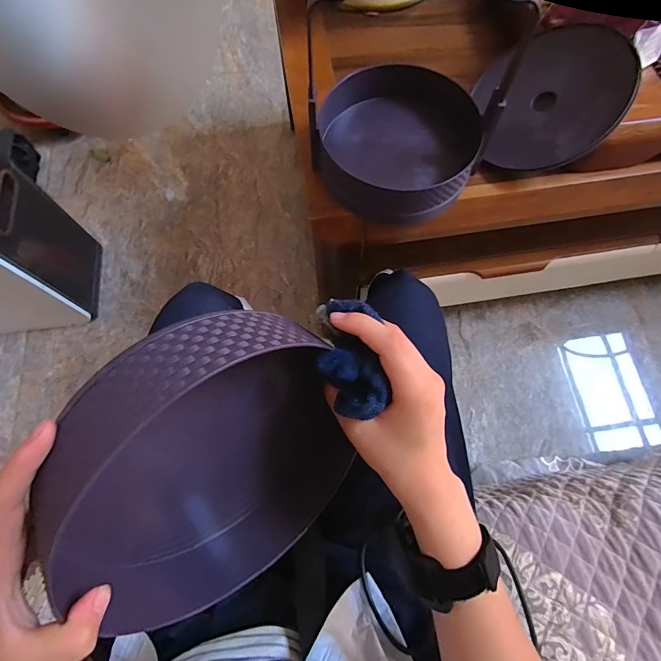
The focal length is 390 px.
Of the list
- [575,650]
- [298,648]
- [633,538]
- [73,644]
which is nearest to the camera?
[73,644]

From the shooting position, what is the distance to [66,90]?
1.304 meters

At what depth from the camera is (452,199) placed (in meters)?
0.522

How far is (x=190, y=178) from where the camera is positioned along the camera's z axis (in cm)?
117.5

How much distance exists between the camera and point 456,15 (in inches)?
26.76

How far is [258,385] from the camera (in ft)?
0.961

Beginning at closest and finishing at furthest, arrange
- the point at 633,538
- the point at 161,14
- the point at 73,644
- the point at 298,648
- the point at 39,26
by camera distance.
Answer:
the point at 73,644, the point at 298,648, the point at 633,538, the point at 39,26, the point at 161,14

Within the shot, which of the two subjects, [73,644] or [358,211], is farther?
[358,211]

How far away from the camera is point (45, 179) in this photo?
1.159 m

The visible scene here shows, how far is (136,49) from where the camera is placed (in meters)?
1.330

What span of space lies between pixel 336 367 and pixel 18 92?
1.614 metres

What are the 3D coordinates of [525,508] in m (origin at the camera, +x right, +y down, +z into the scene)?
(0.266, 0.242, 0.523)

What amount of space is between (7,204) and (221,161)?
0.618 meters

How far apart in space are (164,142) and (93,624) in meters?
1.334

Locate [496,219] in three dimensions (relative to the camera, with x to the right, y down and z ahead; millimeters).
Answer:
(251, -168, 579)

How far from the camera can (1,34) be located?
1139mm

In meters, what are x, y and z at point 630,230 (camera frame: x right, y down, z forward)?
(0.616, -0.206, 0.788)

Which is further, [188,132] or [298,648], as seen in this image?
[188,132]

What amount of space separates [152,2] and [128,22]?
0.365 ft

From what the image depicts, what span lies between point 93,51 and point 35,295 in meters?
0.878

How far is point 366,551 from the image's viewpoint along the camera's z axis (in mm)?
403

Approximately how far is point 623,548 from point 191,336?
578mm

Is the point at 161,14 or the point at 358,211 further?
the point at 161,14
